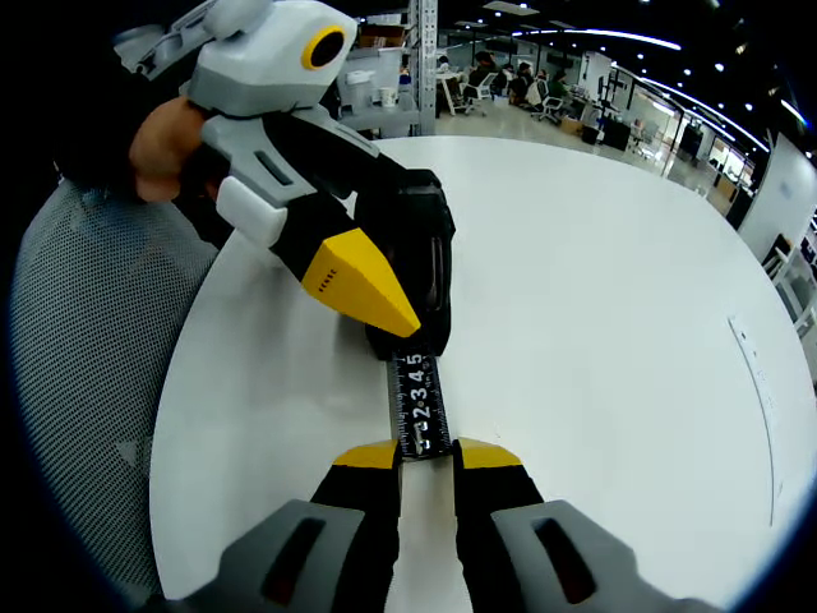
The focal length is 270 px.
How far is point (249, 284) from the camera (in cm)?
19.7
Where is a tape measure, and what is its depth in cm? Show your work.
Pixel: (415, 392)
Opposite edges: (392, 408), (442, 399)
Apparent span = √((442 - 392)² + (408 - 399)²) = 51 px
Real span ≈ 2.5 cm
Distance from the camera = focal length × real span / apparent span = 270 × 2.5 / 51 = 13.2 cm
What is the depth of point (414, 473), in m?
0.114
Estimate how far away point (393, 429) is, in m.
0.129
